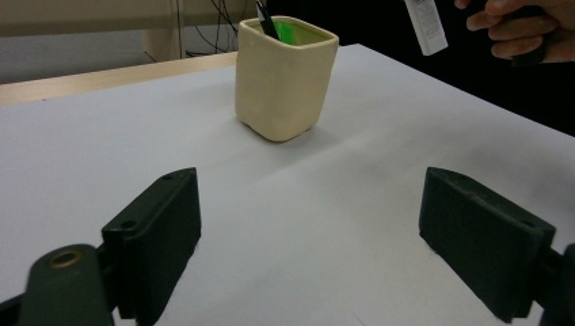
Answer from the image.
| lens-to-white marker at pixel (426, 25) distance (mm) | 273 |
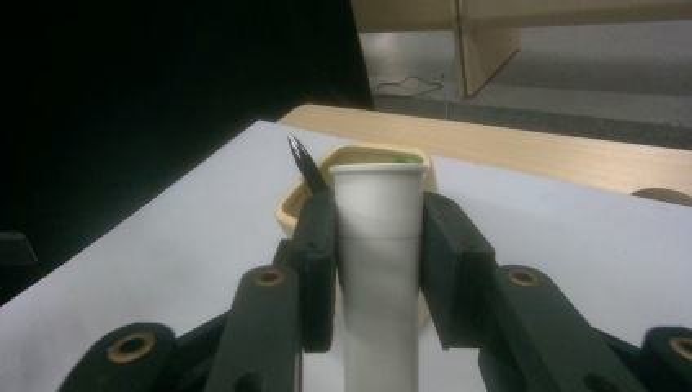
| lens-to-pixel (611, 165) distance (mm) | 339 |
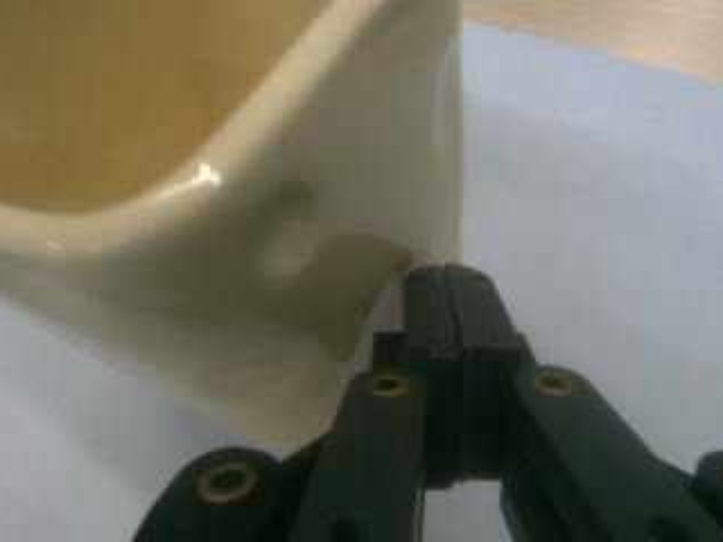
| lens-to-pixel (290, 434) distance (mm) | 133 |
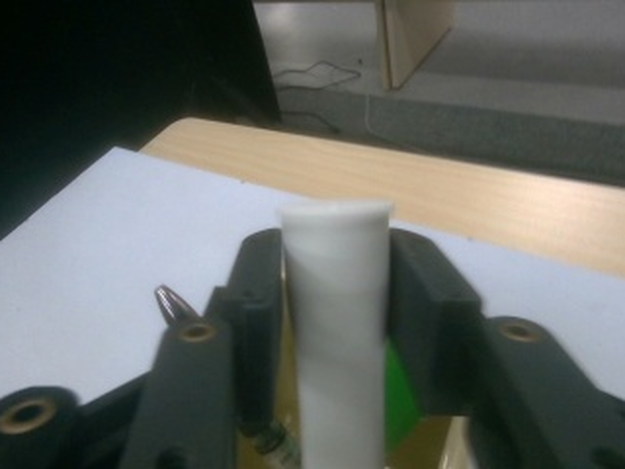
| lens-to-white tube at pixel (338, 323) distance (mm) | 86 |
